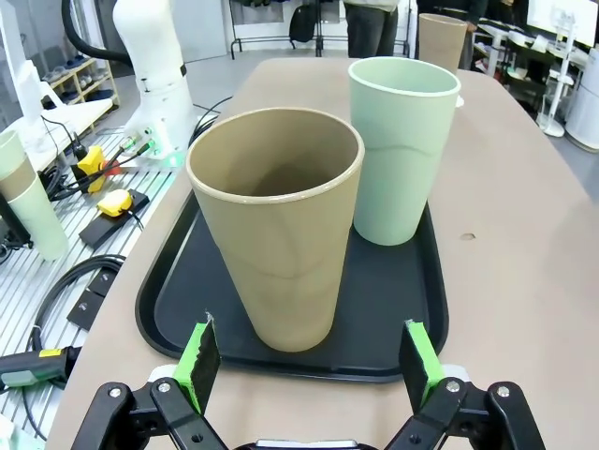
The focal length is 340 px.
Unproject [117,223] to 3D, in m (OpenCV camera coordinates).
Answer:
(-0.341, -0.025, 0.570)

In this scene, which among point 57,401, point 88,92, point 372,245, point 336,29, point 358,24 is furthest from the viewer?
point 336,29

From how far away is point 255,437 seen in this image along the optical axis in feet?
0.679

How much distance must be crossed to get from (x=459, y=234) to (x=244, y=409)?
26.5cm

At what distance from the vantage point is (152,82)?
607mm

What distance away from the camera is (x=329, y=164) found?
0.195 meters

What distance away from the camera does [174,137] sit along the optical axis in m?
0.691

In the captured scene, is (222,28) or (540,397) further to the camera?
(222,28)

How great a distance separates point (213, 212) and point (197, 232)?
21.3 centimetres

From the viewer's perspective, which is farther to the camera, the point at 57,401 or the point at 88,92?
the point at 88,92

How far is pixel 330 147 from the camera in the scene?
0.613 feet

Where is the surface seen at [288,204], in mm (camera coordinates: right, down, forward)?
(-5, -12, 131)

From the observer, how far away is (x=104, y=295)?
0.452m

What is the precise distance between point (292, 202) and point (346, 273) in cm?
18.1

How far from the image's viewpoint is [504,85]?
7.352ft

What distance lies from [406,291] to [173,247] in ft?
0.744

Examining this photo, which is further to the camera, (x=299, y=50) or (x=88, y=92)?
(x=299, y=50)

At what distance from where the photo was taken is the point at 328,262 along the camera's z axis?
0.575 feet

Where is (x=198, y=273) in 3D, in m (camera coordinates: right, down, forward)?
(-0.096, 0.034, 0.309)

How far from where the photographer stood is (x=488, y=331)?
0.252 m

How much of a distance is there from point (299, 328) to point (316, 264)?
0.232 ft

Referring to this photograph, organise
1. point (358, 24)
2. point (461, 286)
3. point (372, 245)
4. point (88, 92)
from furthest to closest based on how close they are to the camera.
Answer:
point (88, 92) → point (358, 24) → point (372, 245) → point (461, 286)

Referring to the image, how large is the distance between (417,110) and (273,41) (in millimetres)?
4121
